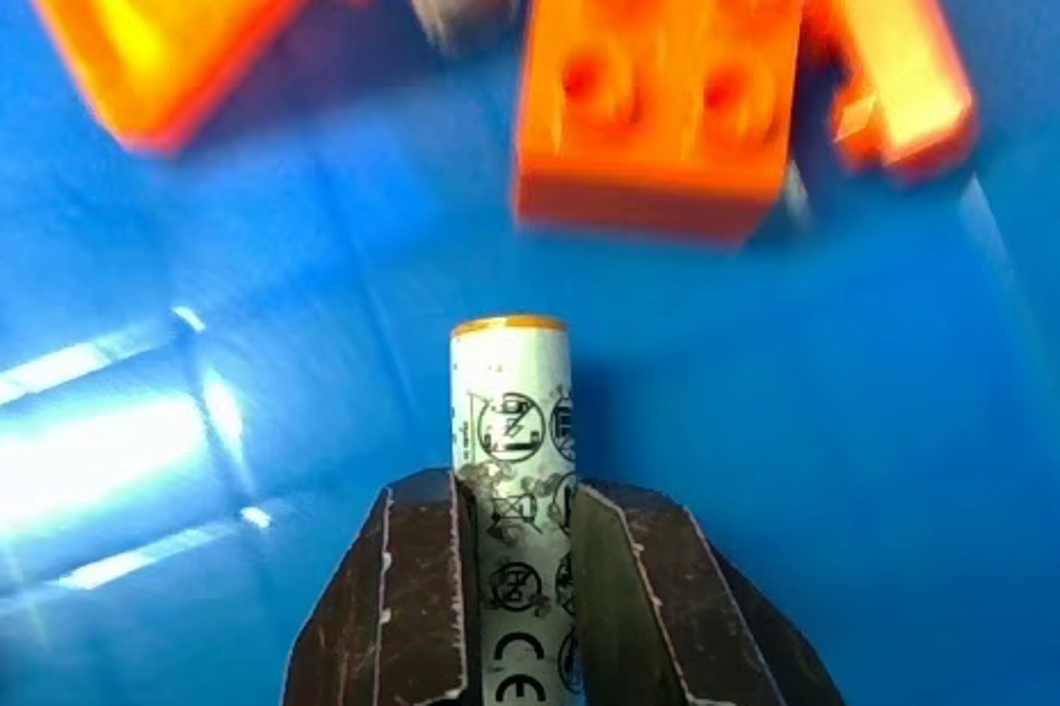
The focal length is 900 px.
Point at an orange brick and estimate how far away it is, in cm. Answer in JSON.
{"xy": [661, 44], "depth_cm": 10.5}
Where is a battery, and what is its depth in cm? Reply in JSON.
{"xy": [510, 362], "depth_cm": 11.3}
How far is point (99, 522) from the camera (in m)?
0.123
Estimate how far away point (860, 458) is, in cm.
12.0
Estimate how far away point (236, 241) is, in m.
0.126
